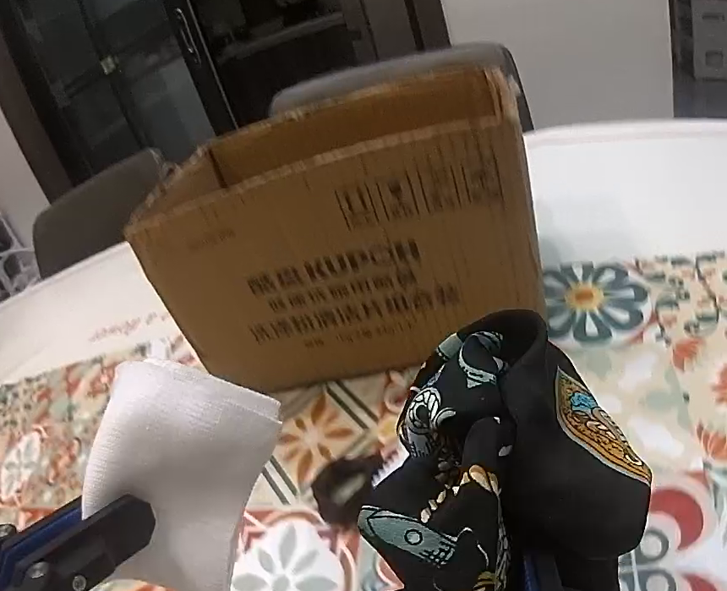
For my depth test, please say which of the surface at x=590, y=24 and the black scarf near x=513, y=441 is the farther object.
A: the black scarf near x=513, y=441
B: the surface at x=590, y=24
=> B
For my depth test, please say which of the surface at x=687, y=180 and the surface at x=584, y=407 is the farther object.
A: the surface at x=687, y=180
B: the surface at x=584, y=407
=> A
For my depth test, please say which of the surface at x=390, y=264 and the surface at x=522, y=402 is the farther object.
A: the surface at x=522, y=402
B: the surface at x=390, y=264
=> B
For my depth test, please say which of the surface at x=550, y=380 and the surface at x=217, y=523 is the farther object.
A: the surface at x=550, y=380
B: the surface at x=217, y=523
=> B
